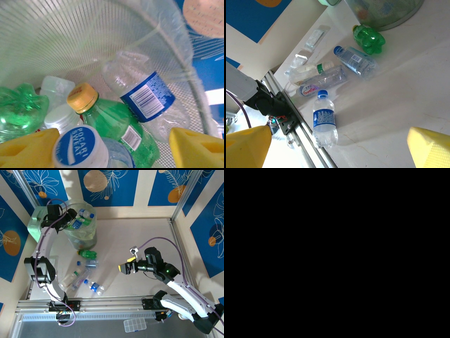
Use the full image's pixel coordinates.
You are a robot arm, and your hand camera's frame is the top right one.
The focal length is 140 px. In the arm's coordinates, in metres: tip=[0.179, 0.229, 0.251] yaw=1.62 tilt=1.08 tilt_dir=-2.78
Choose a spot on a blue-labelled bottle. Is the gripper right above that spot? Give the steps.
Blue-labelled bottle: pixel (324, 119)
Where the gripper would land: (399, 153)
Error right in the image: about -0.152 m
Error up in the image: about 0.079 m
Image right, in the arm's axes = (cos(yaw), sin(yaw)) = (cos(1.62), sin(1.62)) = (-0.049, 0.999)
Image up, in the arm's axes = (-sin(yaw), cos(yaw)) = (-0.999, -0.049)
Move = error right * image right + error up * image up = -0.152 * (-0.049, 0.999) + 0.079 * (-0.999, -0.049) = (-0.071, -0.156) m
New position = tip + move = (0.179, 0.229) + (-0.071, -0.156) = (0.108, 0.073) m
Length of the move = sqrt((-0.071)^2 + (-0.156)^2) = 0.171 m
Lined up (within 0.02 m)? 0.171 >= 0.02, so no
